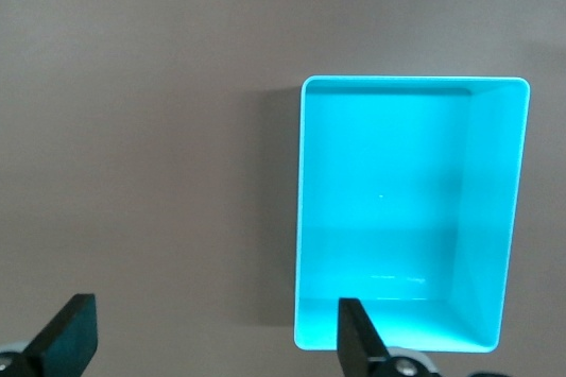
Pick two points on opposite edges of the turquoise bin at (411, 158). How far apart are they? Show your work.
True size ≈ 25.5 cm
Edge pixels: (299, 210), (513, 216)
Apparent size = √((513 - 299)² + (216 - 210)²) = 214 px
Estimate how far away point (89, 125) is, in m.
0.55
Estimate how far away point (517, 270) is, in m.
0.57
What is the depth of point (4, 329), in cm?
60.3
